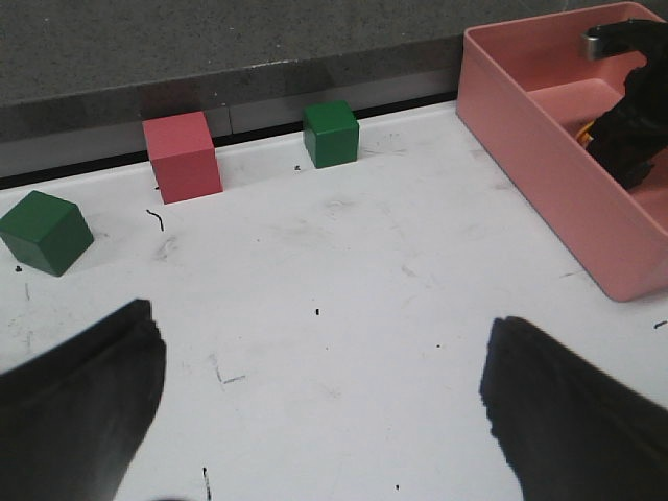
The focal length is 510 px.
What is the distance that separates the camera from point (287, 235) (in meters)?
0.50

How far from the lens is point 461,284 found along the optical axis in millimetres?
463

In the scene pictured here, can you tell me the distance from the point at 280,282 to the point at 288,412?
0.12 m

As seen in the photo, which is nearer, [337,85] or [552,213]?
[552,213]

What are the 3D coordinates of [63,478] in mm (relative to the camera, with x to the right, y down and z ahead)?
(-39, 36, 75)

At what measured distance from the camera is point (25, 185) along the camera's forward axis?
0.54 metres

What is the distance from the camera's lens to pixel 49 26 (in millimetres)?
553

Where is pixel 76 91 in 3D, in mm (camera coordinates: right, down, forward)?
(-239, -126, 479)

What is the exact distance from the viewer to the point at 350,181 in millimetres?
548

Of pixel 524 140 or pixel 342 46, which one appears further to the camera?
pixel 342 46

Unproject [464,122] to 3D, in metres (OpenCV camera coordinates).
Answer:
(0.154, -0.124, 0.607)

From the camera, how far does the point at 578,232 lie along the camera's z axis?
0.47m

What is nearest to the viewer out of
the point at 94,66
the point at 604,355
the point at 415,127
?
the point at 604,355

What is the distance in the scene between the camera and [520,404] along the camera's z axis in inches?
3.73

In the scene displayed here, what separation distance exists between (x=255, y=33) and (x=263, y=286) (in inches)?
11.08

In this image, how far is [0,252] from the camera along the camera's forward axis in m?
0.47

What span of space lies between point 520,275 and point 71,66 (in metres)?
0.47

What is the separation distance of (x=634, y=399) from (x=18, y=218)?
18.82 inches

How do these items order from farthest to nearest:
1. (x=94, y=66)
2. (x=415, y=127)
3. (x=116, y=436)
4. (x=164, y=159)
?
(x=415, y=127)
(x=94, y=66)
(x=164, y=159)
(x=116, y=436)

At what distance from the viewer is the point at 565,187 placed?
0.46 meters

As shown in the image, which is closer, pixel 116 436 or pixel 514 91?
pixel 116 436

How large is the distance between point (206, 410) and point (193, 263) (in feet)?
0.46

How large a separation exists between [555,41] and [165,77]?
441mm
